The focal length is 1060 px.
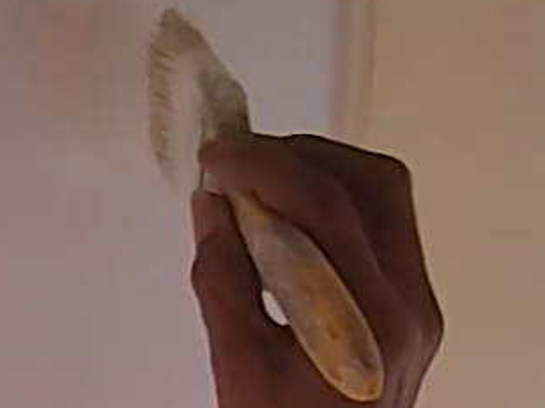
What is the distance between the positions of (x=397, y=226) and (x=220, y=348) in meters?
0.070

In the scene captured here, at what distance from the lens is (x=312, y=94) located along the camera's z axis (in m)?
0.532

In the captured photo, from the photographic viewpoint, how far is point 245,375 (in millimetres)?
339

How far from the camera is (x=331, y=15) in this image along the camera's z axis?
0.522 meters

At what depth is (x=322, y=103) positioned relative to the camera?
53.1 cm

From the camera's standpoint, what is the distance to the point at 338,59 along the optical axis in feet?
1.728

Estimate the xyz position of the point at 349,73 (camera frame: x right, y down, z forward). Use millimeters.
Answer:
(37, -63, 528)

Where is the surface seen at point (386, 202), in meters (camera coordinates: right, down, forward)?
(0.037, 0.000, 0.351)

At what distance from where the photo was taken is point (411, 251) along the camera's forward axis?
35.2 centimetres

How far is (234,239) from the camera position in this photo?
347mm

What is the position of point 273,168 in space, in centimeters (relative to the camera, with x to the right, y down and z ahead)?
(0.0, -1.1, 33.7)

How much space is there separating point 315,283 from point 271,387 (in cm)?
5.3

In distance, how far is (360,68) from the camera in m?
0.529

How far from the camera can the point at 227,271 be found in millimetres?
345
